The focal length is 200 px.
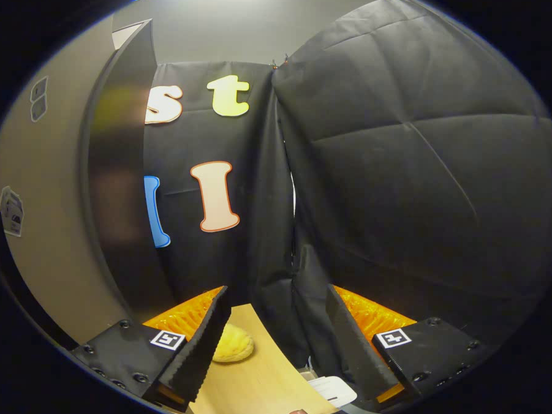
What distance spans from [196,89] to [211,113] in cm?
17.0

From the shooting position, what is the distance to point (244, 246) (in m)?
0.84

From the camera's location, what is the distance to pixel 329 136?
21.94 inches

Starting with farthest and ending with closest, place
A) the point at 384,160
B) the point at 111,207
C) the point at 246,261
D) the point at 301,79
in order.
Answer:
the point at 246,261 → the point at 301,79 → the point at 384,160 → the point at 111,207

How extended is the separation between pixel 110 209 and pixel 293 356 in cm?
114.0

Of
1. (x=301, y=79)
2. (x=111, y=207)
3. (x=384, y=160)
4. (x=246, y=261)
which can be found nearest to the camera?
(x=111, y=207)

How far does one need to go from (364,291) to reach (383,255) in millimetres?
183

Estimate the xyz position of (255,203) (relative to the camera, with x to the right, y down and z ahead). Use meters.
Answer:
(-0.088, -0.020, 0.851)

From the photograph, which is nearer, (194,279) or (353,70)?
(353,70)

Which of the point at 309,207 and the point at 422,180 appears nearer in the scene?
the point at 422,180

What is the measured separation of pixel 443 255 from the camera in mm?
284

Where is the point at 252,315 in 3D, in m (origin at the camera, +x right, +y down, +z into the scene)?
(-0.098, 0.495, 0.681)

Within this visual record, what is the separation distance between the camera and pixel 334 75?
0.48 metres

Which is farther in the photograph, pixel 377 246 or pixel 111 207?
pixel 377 246

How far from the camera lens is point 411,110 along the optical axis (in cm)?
30.4

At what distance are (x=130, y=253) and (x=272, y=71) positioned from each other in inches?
44.38

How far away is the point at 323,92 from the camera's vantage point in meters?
0.54

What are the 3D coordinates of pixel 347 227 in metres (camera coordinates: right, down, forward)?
(0.220, 0.071, 0.576)

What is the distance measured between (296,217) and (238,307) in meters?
0.53

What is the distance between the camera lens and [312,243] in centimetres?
83.1

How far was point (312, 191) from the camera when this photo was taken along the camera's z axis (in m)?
0.73

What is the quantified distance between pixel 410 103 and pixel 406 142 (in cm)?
10.5

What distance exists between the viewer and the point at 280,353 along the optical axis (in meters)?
0.47
